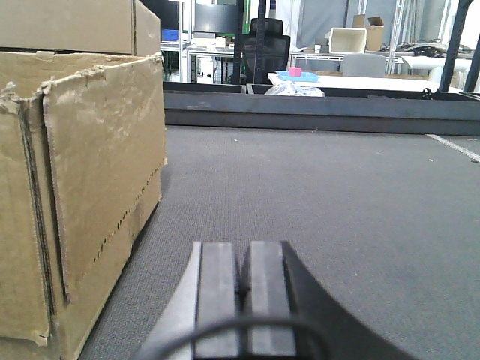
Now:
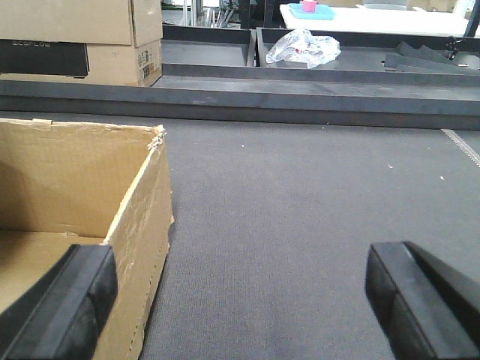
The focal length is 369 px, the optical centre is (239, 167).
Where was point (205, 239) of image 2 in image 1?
[198, 194]
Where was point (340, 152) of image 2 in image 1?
[331, 145]
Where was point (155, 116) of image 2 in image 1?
hidden
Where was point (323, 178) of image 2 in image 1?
[315, 159]
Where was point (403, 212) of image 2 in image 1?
[395, 179]
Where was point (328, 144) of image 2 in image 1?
[319, 140]
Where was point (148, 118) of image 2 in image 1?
hidden
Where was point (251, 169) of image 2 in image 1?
[244, 153]
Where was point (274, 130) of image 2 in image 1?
[266, 132]
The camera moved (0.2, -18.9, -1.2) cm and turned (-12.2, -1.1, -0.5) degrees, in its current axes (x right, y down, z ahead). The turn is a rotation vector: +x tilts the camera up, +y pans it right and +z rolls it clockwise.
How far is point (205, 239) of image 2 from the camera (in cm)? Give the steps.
Same point in image 1: (198, 194)
Lens distortion: small
Without the rotation = (198, 194) rotated by (12.2, 1.1, 0.5) degrees = (205, 115)
Parallax in y = 115 - 239 = -124 px
Pixels from centre = 115 - 167 = -52 px
Depth = (focal length * move down - pixels from centre * move ahead) / parallax = (369 * (-18.9) - (-52) * (-1.2)) / (-124) = (-6974.1 - 62.4) / (-124) = -7036.5 / (-124) = 56.7 cm
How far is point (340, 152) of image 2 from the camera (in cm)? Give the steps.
Same point in image 1: (331, 145)
Lens distortion: small
Without the rotation = (331, 145) rotated by (12.2, 1.1, 0.5) degrees = (343, 64)
Parallax in y = 64 - 152 = -88 px
Pixels from centre = 64 - 167 = -103 px
Depth = (focal length * move down - pixels from centre * move ahead) / parallax = (369 * (-18.9) - (-103) * (-1.2)) / (-88) = (-6974.1 - 123.6) / (-88) = -7097.7 / (-88) = 80.7 cm
